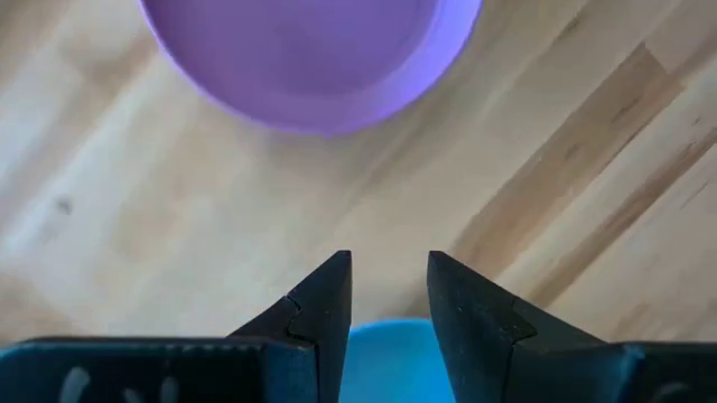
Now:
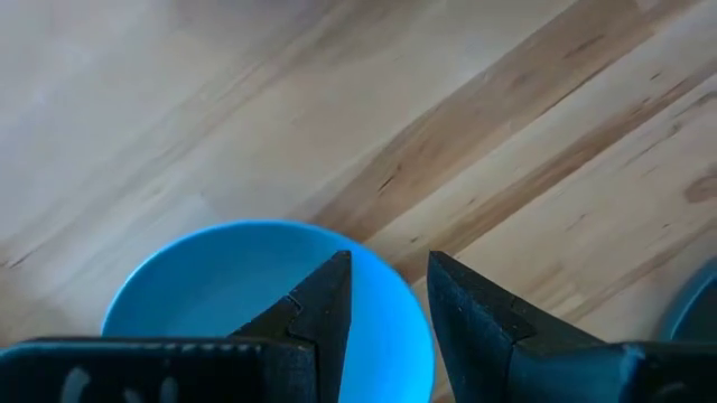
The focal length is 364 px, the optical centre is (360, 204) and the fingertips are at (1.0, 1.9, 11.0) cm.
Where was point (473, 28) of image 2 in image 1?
[521, 117]
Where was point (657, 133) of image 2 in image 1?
[707, 171]
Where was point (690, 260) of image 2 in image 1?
out of view
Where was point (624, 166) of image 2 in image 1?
[685, 205]
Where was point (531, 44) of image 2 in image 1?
[574, 120]
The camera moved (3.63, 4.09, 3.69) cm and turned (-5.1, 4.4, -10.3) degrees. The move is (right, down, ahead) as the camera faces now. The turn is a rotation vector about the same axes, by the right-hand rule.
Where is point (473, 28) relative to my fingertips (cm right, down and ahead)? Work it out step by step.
In image 1: (521, 117)
Lens distortion: small
Without the rotation = (521, 117) rotated by (5.1, -4.4, 10.3) degrees = (507, 113)
Parallax in y = 113 - 28 = 85 px
Pixels from centre = 113 - 204 = -91 px
Depth = (focal length * move down - pixels from centre * move ahead) / parallax = (364 * 4.09 - (-91) * 3.69) / 85 = (1488.76 - (-335.79)) / 85 = 1824.55 / 85 = 21.5 cm
Right of the camera = (x - centre x) * depth / focal length = (473 - 360) * 21.5 / 364 = 6.7 cm
Down from the camera = (y - centre y) * depth / focal length = (28 - 204) * 21.5 / 364 = -10.4 cm
Offset = (right, down, depth) - fingertips = (6.7, -10.4, 21.5) - (1.0, 1.9, 11.0) = (5.7, -12.3, 10.5) cm
Between the fingers? no
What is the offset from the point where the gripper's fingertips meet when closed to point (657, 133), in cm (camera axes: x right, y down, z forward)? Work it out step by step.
In image 1: (707, 171)
Lens distortion: small
Without the rotation = (707, 171) rotated by (5.1, -4.4, 10.3) degrees = (662, 198)
Parallax in y = 198 - 133 = 65 px
Pixels from centre = 198 - 204 = -6 px
Depth = (focal length * move down - pixels from centre * move ahead) / parallax = (364 * 4.09 - (-6) * 3.69) / 65 = (1488.76 - (-22.14)) / 65 = 1510.9 / 65 = 23.2 cm
Right of the camera ~ 19.2 cm
Down from the camera ~ -4.6 cm
Offset = (right, down, depth) - fingertips = (19.2, -4.6, 23.2) - (1.0, 1.9, 11.0) = (18.2, -6.5, 12.2) cm
Between the fingers? no
